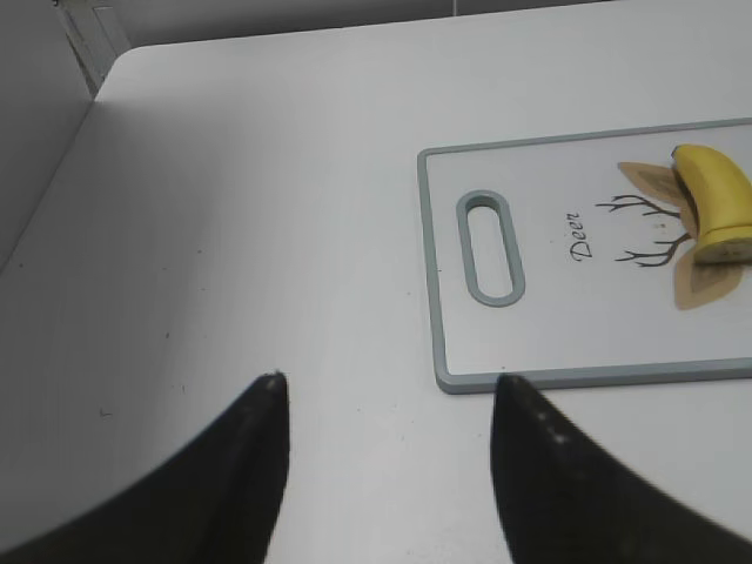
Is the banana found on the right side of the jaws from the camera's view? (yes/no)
yes
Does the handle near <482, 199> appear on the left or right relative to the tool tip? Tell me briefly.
Hmm, right.
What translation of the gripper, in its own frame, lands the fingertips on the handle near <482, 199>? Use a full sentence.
It's 7.6 cm to the right, 3.7 cm down and 34.0 cm forward.
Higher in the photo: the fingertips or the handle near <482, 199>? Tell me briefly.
In the photo, the handle near <482, 199> appears higher than the fingertips.
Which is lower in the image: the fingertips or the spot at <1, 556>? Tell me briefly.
In the image, the spot at <1, 556> appears lower than the fingertips.
